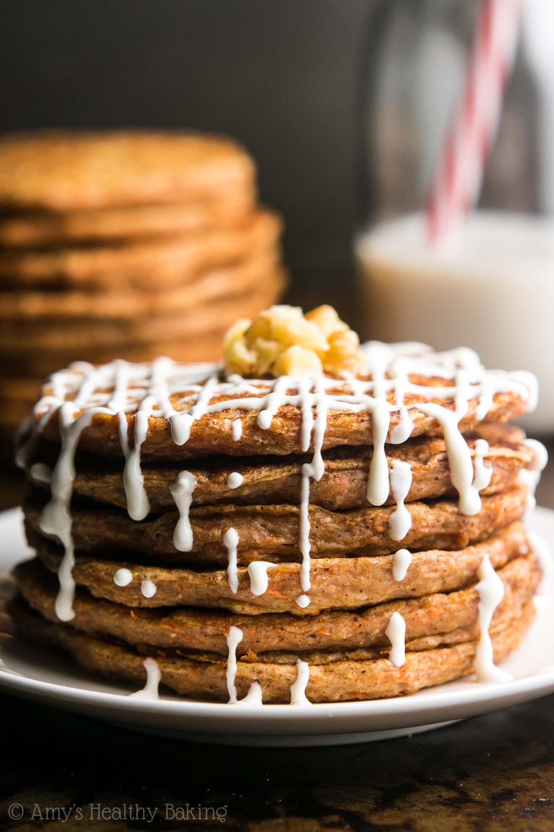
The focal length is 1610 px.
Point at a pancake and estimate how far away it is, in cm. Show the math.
Pixel: (272, 531)
Edges: (27, 518), (525, 510)
Size in pixels = √((525 - 27)² + (518 - 510)²) = 498 px
Physical size ≈ 10.2 cm
Depth = focal length · physical size / size in pixels = 1610 · 10.2 / 498 = 33.0 cm
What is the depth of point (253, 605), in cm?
32.4
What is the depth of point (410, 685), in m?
0.33
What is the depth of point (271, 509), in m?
0.33
